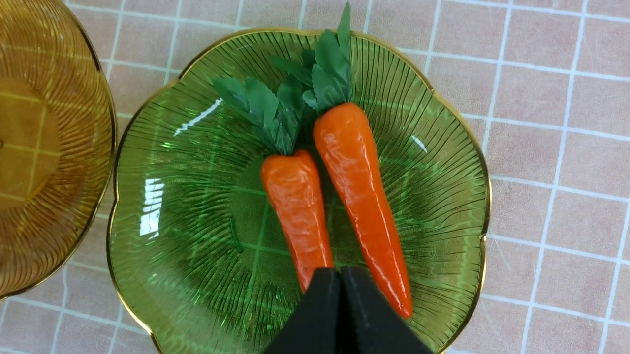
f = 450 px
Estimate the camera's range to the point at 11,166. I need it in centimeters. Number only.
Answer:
32.4
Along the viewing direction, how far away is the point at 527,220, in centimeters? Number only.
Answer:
30.9
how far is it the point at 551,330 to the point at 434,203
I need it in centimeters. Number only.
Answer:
20.6
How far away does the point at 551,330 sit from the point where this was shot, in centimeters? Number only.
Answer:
9.0
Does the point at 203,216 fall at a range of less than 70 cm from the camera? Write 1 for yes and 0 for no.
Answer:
1
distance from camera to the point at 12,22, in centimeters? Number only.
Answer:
32.0
